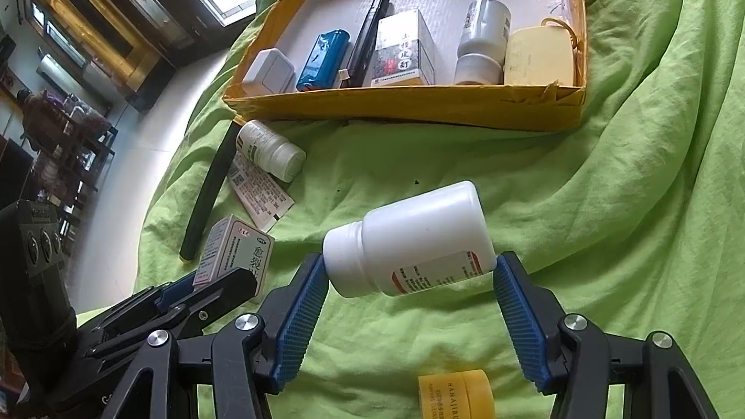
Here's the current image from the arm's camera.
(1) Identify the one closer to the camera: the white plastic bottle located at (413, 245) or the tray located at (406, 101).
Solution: the white plastic bottle
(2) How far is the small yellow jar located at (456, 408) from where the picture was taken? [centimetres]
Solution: about 11.2 centimeters
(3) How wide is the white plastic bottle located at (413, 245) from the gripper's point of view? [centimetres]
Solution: about 3.2 centimeters
